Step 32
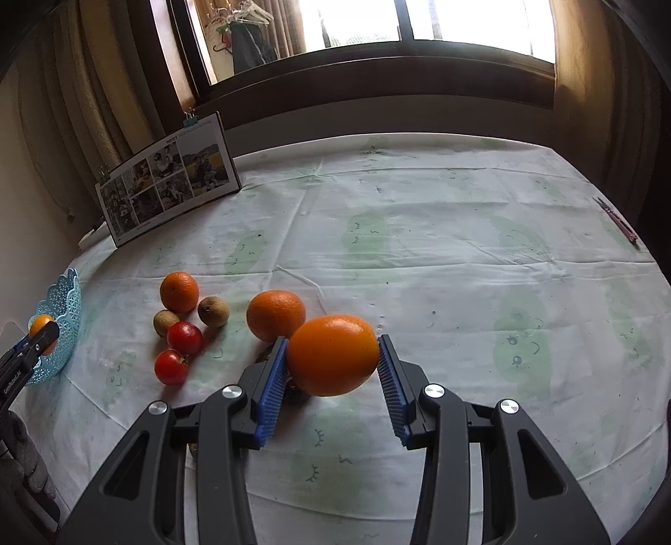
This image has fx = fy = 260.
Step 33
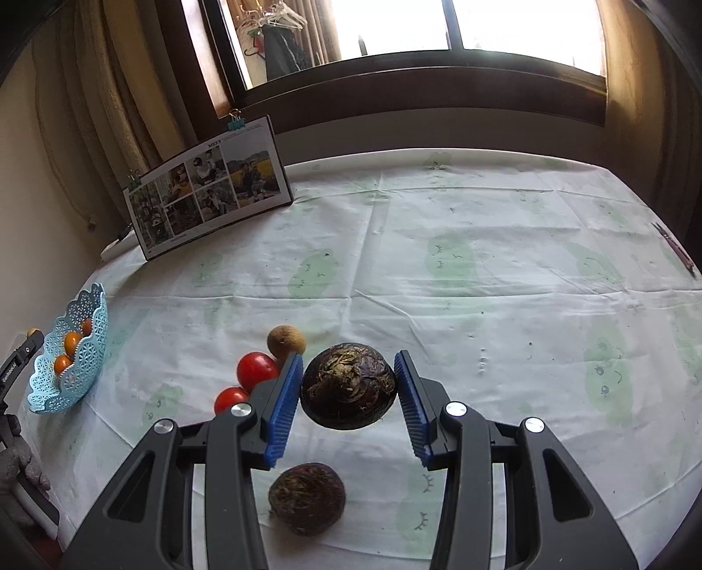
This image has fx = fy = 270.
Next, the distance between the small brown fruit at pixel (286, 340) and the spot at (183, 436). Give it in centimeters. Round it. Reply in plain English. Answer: 11cm or so.
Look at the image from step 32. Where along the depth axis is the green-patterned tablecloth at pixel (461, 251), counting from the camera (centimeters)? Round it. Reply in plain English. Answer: About 20cm from the camera.
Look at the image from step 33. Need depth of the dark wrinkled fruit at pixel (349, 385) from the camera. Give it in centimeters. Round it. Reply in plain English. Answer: It's roughly 10cm from the lens.
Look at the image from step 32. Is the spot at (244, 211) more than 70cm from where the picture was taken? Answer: no
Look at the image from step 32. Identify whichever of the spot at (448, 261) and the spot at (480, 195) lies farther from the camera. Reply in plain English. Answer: The spot at (480, 195), it's more distant.
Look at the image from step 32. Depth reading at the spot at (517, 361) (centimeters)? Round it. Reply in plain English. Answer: Around 12cm.
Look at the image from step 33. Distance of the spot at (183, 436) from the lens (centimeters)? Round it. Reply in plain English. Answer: Maybe 7cm.
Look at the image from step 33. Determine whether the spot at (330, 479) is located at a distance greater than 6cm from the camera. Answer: yes
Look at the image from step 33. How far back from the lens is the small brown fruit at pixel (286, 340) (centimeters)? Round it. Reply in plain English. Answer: It's roughly 17cm from the lens.
